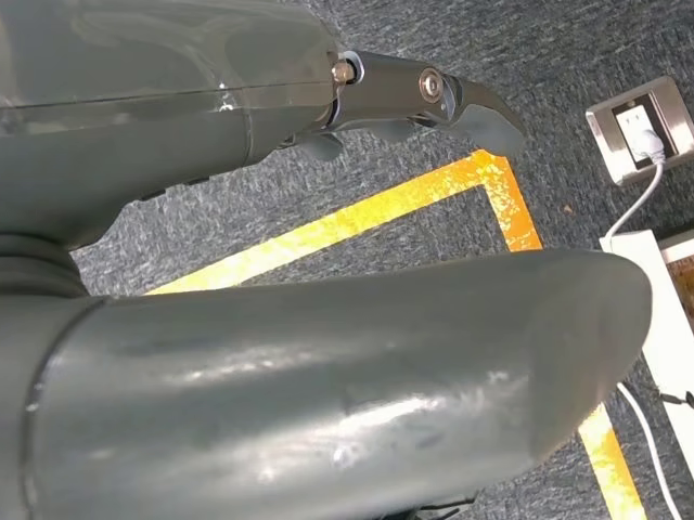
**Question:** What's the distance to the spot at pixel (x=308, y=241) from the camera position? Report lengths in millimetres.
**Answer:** 731 mm

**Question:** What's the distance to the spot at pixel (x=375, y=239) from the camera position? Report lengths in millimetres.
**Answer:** 702 mm

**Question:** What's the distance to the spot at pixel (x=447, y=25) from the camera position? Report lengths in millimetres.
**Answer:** 672 mm

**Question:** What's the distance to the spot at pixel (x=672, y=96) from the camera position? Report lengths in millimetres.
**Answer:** 582 mm

